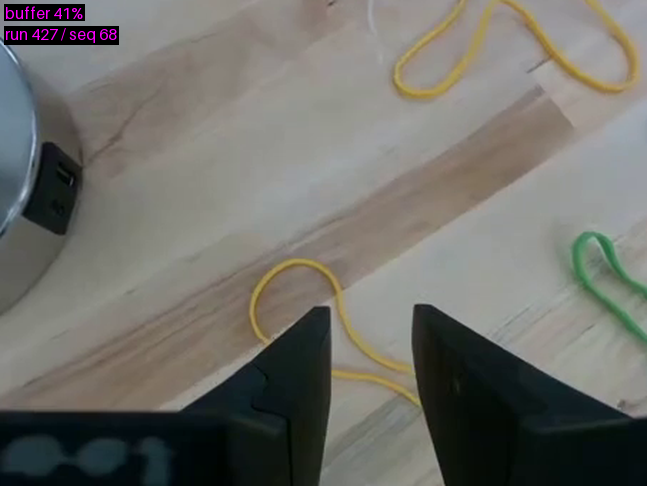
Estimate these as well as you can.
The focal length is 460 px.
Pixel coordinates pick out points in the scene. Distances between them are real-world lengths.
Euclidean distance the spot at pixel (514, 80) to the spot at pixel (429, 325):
161 mm.
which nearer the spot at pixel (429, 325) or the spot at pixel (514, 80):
The spot at pixel (429, 325).
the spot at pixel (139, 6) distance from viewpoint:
207 mm.
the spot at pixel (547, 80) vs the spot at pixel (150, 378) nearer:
The spot at pixel (150, 378).
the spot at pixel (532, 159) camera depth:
198 mm.
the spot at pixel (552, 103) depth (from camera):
206 mm.
